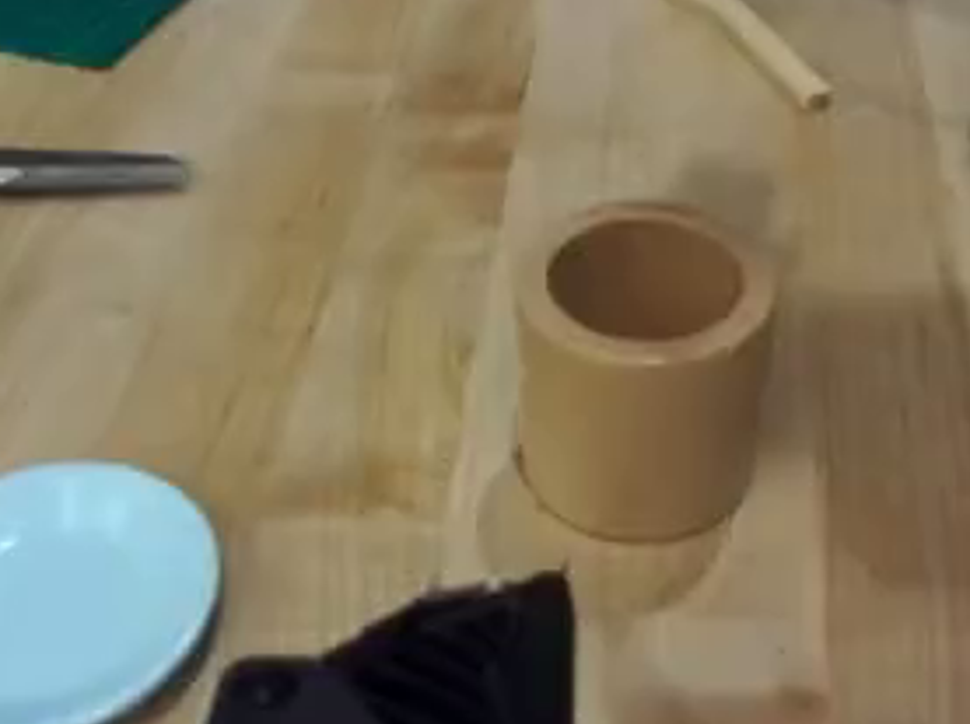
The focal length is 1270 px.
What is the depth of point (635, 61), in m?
0.45
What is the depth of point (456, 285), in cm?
36.7
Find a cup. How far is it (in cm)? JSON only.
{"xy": [646, 368], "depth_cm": 26.3}
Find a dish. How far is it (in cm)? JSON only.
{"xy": [33, 599], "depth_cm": 28.6}
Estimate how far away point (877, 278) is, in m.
0.37
